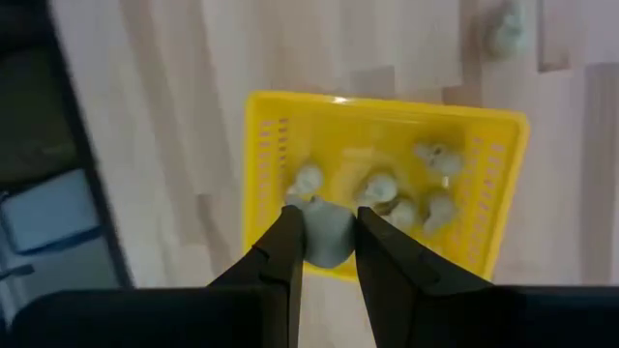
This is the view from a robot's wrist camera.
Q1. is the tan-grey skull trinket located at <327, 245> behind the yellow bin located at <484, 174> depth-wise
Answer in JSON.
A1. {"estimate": false}

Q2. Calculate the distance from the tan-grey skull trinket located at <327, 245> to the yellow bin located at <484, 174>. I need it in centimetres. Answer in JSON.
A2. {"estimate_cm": 13.2}

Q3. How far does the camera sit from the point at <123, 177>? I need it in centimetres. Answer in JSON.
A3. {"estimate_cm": 29.3}

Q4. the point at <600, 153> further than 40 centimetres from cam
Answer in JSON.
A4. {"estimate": false}

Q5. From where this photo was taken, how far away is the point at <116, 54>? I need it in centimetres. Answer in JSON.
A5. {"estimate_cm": 26.3}

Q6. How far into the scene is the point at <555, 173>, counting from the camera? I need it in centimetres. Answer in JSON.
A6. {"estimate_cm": 20.7}

